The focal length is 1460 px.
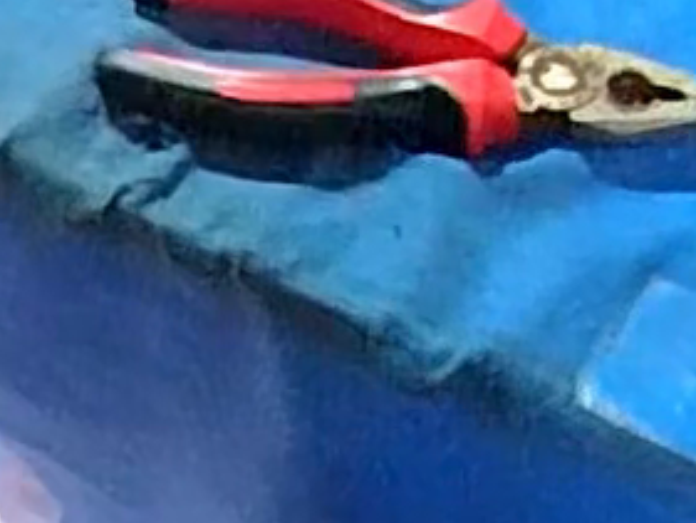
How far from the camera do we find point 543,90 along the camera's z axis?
0.36 m

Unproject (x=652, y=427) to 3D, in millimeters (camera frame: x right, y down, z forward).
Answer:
(69, 38, 327)

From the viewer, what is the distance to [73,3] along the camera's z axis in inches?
15.72

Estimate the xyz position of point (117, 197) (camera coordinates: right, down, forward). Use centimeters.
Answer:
(-5.6, -1.6, 36.4)

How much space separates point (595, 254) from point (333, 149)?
0.07 meters

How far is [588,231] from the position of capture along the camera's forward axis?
13.99 inches

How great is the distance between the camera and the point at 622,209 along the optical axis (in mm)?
360

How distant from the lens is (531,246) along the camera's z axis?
35.2cm

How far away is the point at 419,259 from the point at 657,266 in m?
0.06

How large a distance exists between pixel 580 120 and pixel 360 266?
0.219 feet

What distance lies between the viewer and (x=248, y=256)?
1.164 feet

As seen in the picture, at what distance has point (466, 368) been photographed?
0.34 metres

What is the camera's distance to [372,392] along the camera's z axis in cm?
35.3

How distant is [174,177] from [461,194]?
0.234 ft

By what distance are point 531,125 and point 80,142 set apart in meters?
0.11

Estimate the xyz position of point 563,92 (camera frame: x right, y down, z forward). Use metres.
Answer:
(0.054, -0.043, 0.365)

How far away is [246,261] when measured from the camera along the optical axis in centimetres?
35.5

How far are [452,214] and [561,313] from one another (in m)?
0.04
